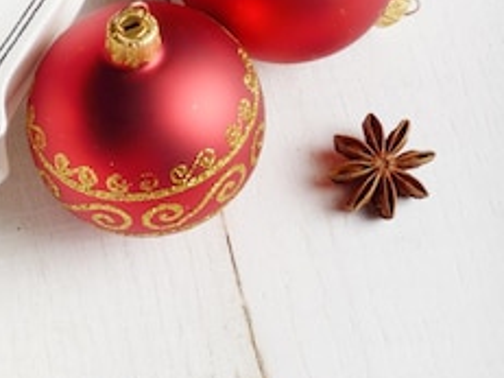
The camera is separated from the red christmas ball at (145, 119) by 583 millimeters.
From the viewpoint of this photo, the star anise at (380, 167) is 633 millimeters away.
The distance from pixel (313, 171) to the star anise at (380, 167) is 20 millimeters.
